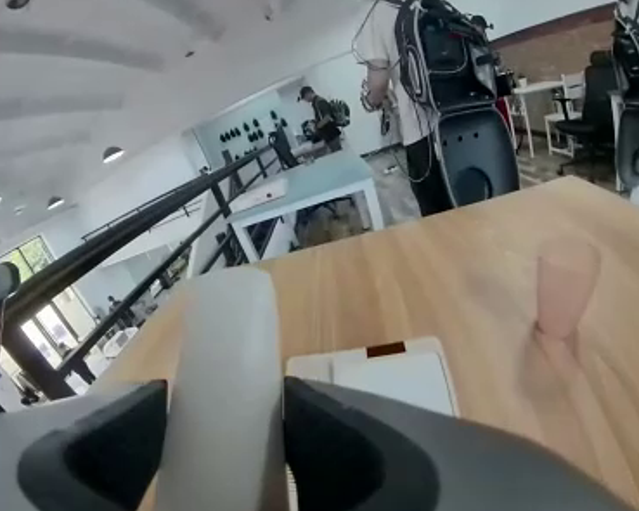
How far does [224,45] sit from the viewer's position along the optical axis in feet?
14.532

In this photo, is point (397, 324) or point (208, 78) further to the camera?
point (208, 78)

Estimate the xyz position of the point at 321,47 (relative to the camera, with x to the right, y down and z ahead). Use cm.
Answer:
(31.8, -410.2, 457.2)

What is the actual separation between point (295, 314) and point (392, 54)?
1.009m

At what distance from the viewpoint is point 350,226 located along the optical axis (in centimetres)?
269.6

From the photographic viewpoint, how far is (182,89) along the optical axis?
4777 mm

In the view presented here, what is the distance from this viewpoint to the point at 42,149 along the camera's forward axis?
10.812 feet

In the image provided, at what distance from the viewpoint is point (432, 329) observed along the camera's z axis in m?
0.367

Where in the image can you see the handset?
(219, 477)

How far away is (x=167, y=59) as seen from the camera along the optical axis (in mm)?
4254

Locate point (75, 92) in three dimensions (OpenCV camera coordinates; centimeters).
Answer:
(-435.0, -328.7, 301.1)

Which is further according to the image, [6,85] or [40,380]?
[6,85]

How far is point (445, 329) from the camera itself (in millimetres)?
359

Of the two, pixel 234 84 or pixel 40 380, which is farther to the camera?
pixel 234 84

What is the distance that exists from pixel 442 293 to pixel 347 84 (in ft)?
18.768

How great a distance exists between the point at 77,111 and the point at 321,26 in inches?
208.33

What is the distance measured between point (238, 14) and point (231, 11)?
251 mm

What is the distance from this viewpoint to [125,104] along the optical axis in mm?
4600
